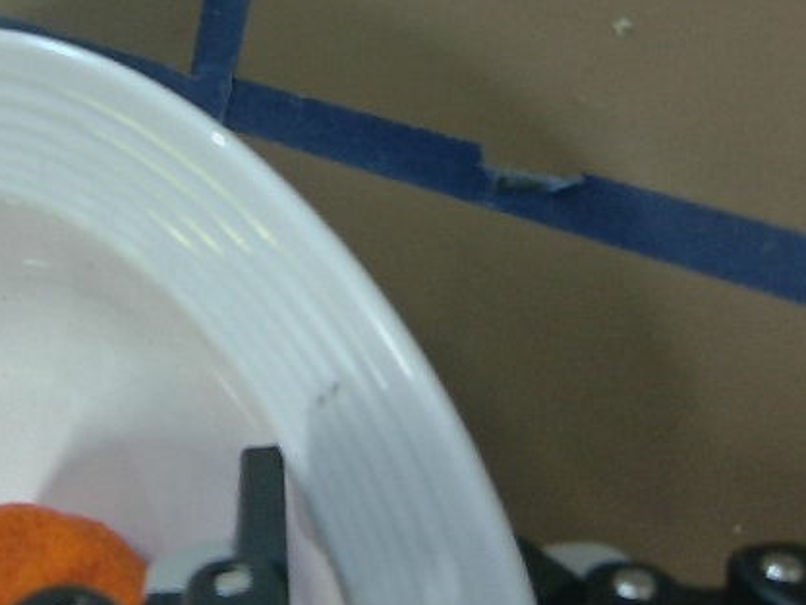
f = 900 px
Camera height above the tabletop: 14.6 cm
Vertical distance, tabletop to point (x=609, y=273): 0.0 cm
